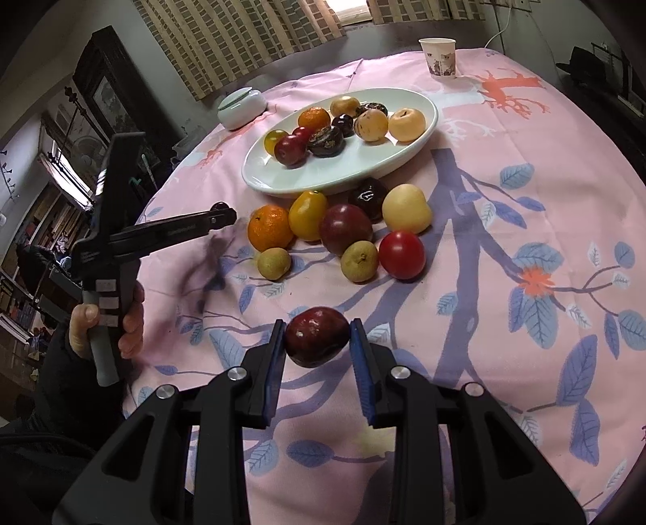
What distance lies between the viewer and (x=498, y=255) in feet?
0.46

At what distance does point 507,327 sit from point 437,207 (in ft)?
0.36

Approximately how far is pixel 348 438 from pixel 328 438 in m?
0.01

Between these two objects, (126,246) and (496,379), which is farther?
(126,246)

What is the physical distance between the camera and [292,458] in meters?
0.10

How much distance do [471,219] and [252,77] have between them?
1394 millimetres

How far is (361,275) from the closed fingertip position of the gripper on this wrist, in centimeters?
5.3

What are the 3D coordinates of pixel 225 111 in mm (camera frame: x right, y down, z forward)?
(-246, -397, 526)

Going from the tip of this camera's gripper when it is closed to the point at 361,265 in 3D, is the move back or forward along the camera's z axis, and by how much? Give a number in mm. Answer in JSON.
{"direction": "forward", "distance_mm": 33}

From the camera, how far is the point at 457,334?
128 mm

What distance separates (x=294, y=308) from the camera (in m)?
0.19

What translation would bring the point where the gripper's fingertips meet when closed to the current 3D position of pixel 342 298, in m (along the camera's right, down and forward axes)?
(0.015, -0.012, 0.046)

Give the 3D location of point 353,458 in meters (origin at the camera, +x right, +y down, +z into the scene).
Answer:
(0.017, 0.098, 0.096)

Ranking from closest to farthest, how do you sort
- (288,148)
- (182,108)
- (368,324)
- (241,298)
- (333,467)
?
(333,467)
(368,324)
(241,298)
(288,148)
(182,108)

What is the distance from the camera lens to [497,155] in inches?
7.21

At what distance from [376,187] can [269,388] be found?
171mm

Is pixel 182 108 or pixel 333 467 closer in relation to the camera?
pixel 333 467

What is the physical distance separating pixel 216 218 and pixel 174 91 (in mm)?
1639

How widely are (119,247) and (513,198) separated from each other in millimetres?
308

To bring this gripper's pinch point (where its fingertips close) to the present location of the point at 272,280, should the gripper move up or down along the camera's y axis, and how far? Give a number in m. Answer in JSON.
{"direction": "up", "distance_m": 0.023}

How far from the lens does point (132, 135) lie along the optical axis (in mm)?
132

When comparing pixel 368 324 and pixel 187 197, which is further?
pixel 187 197

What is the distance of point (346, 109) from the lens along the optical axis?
0.31 meters

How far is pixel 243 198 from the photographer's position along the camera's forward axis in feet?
1.04

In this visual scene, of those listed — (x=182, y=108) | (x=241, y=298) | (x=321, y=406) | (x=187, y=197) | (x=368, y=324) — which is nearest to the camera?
(x=321, y=406)

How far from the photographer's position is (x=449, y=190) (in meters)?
0.19

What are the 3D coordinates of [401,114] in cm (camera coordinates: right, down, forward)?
(9.0, -16.4, 22.8)
